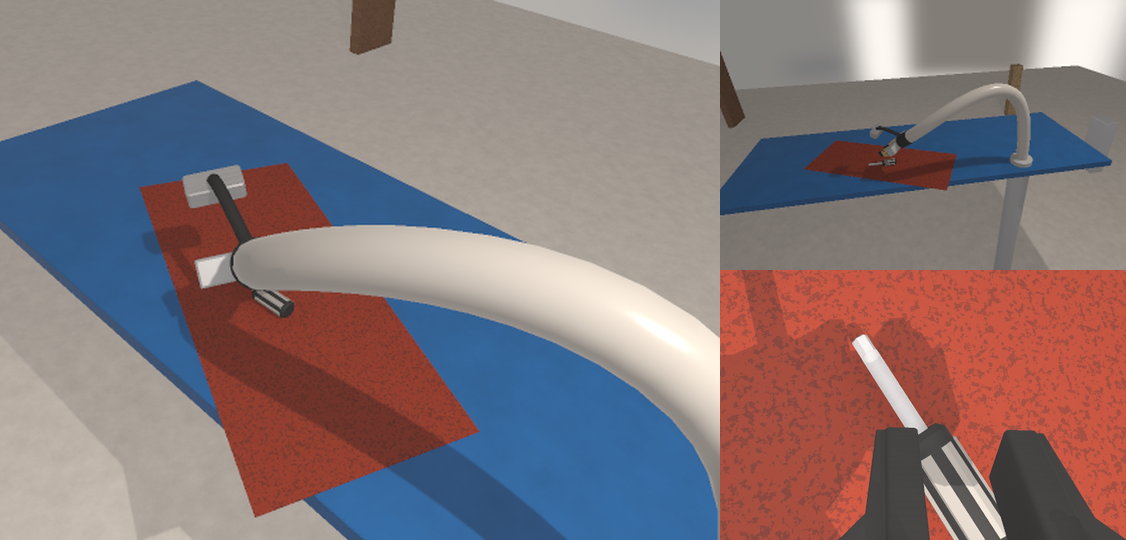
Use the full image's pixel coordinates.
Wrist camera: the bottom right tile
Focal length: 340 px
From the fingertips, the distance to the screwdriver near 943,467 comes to 5.2 centimeters.
